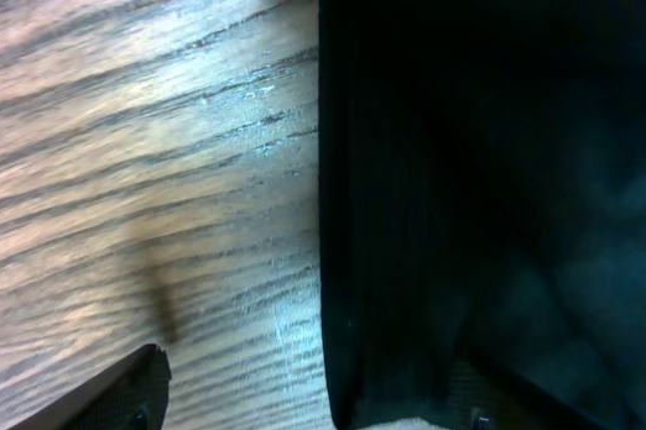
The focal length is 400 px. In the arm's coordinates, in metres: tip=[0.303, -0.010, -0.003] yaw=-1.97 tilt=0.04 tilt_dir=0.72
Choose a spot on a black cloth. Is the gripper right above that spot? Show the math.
Black cloth: pixel (514, 111)
Where the gripper would land: (308, 346)
Offset right in the image ~ 0.040 m
Offset up in the image ~ 0.058 m
Image right, in the arm's axes = (cos(yaw), sin(yaw)) = (cos(-1.97), sin(-1.97)) = (-0.389, -0.921)
Image up, in the arm's axes = (-sin(yaw), cos(yaw)) = (0.921, -0.389)
Move = offset right * image right + offset up * image up = 0.040 * (-0.389, -0.921) + 0.058 * (0.921, -0.389) = (0.038, -0.059) m
Goal = tip + move = (0.303, -0.010) + (0.038, -0.059) = (0.341, -0.069) m
Length of the move = sqrt(0.038**2 + (-0.059)**2) = 0.070 m
Lined up (within 0.02 m)? 0.070 >= 0.02, so no
